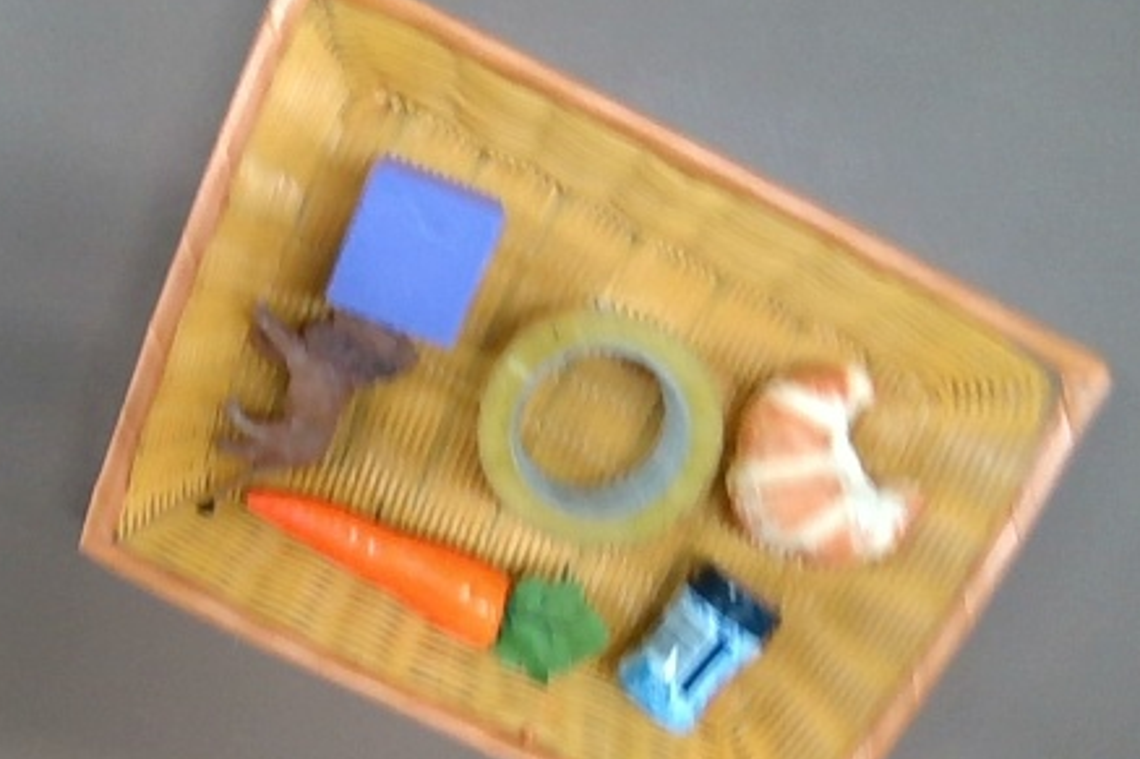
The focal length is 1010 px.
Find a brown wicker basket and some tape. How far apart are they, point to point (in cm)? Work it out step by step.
Brown wicker basket: at (635, 220), depth ~ 47.7 cm
Tape: at (640, 502), depth ~ 49.2 cm
Gap in the image plane ~ 13.3 cm
Depth gap = 49.2 - 47.7 = 1.5 cm
Distance = sqrt(gap in the image plane**2 + depth gap**2) = sqrt(13.3**2 + 1.5**2) = 13.4 cm
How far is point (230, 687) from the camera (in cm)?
55.3
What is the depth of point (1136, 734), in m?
0.544
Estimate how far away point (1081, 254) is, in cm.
48.2
